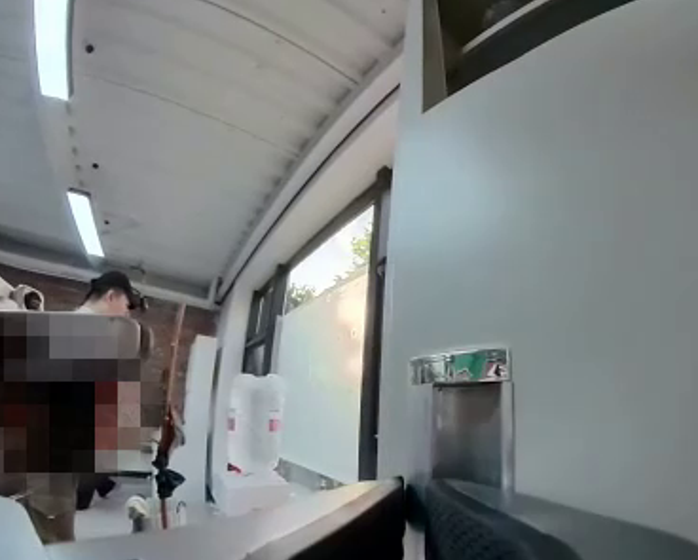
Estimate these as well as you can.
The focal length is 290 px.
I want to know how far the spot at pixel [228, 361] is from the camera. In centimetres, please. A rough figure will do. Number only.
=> 346
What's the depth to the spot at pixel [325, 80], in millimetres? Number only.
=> 1607
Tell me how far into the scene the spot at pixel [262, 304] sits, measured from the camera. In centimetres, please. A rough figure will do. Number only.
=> 365
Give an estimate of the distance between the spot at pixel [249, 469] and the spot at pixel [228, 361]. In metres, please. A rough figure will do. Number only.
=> 2.57
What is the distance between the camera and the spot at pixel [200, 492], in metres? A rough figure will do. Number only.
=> 2.68
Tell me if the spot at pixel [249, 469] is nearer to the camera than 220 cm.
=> yes
